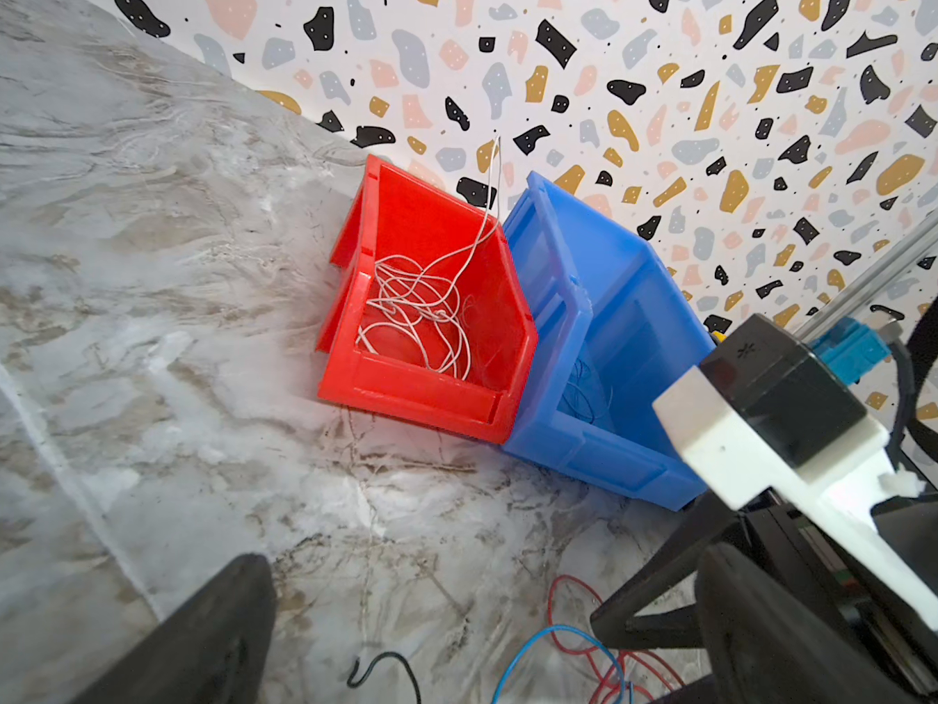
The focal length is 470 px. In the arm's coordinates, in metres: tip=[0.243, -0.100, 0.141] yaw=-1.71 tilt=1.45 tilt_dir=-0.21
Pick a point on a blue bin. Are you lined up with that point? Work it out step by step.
Blue bin: at (624, 337)
Going straight down, the gripper lands: below the image
Error right in the image ≈ 0.213 m
Error up in the image ≈ 0.304 m
Image right, in the arm's axes = (cos(yaw), sin(yaw)) = (cos(-1.71), sin(-1.71)) = (-0.139, -0.990)
Image up, in the arm's axes = (-sin(yaw), cos(yaw)) = (0.990, -0.139)
Move = error right × image right + error up × image up = 0.213 × (-0.139, -0.990) + 0.304 × (0.990, -0.139) = (0.271, -0.253) m
Target = tip + move = (0.243, -0.100) + (0.271, -0.253) = (0.514, -0.353) m
Length of the move = √(0.271² + (-0.253)²) = 0.371 m
Lined up (within 0.02 m)? 0.371 ≥ 0.02, so no
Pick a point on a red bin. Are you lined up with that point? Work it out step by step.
Red bin: at (406, 218)
Going straight down, the gripper lands: below the image
Error right in the image ≈ -0.019 m
Error up in the image ≈ 0.295 m
Image right, in the arm's axes = (cos(yaw), sin(yaw)) = (cos(-1.71), sin(-1.71)) = (-0.139, -0.990)
Image up, in the arm's axes = (-sin(yaw), cos(yaw)) = (0.990, -0.139)
Move = error right × image right + error up × image up = -0.019 × (-0.139, -0.990) + 0.295 × (0.990, -0.139) = (0.295, -0.022) m
Target = tip + move = (0.243, -0.100) + (0.295, -0.022) = (0.538, -0.122) m
Length of the move = √(0.295² + (-0.022)²) = 0.296 m
Lined up (within 0.02 m)? 0.296 ≥ 0.02, so no
